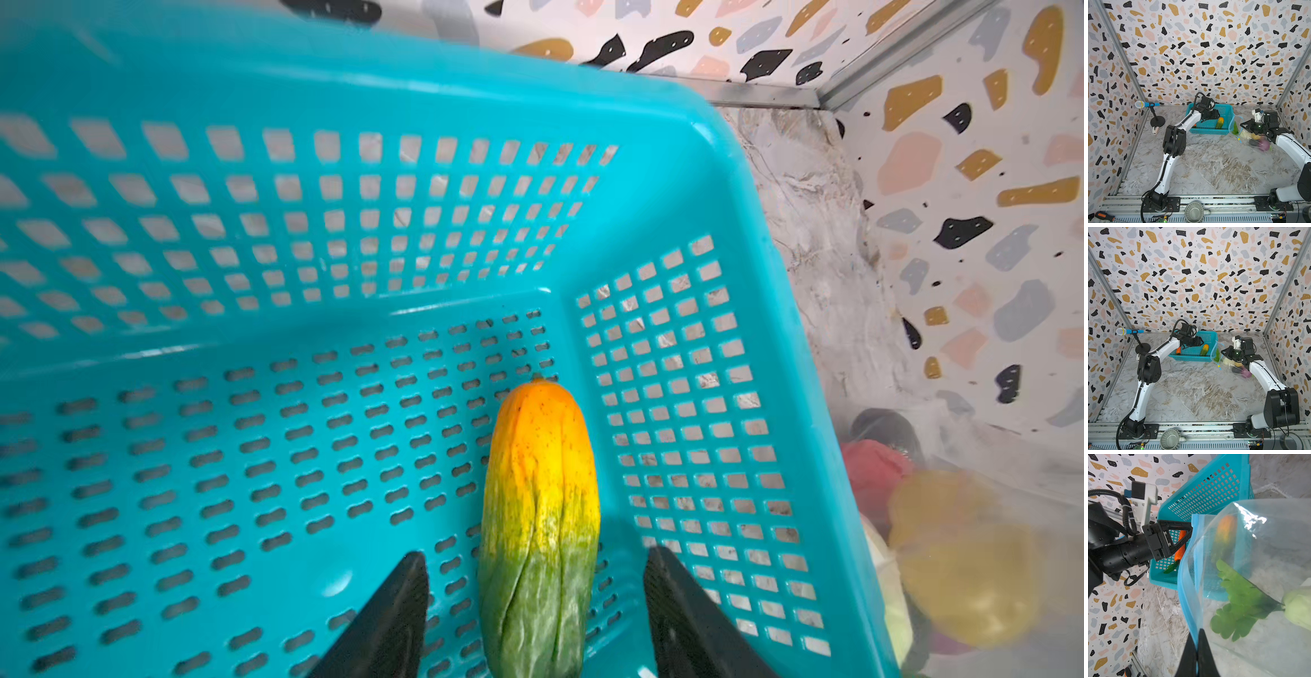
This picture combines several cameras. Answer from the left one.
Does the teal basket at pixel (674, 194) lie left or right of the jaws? right
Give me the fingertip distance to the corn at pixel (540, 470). 5.7 cm
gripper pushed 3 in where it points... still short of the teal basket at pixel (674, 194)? yep
